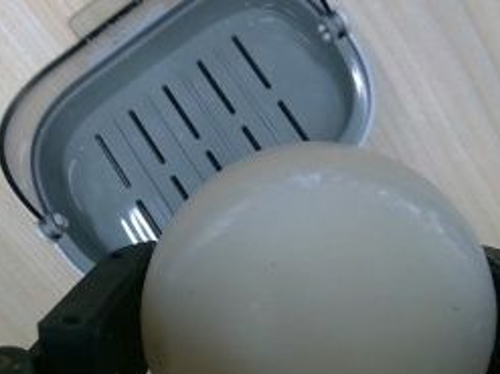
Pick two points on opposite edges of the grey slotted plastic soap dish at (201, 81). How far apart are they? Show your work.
Physical span ~ 13.2 cm
Edge pixels: (11, 182), (347, 25)
Span in pixels = sqrt((347 - 11)**2 + (182 - 25)**2) = 371 px
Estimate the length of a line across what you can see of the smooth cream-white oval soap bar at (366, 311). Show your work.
Physical span ~ 6.4 cm
Edge pixels: (142, 311), (494, 311)
Span in pixels = 494 - 142 = 352 px
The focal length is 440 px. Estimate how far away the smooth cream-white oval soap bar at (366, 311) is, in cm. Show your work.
Depth = focal length * physical span / span in pixels = 440 * 6.4 / 352 = 8.0 cm
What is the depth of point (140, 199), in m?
0.187
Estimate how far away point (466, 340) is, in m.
0.078
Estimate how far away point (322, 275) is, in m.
0.073
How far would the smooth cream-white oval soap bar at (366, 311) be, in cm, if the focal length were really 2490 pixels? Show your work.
Depth = focal length * physical span / span in pixels = 2490 * 6.4 / 352 = 45.3 cm
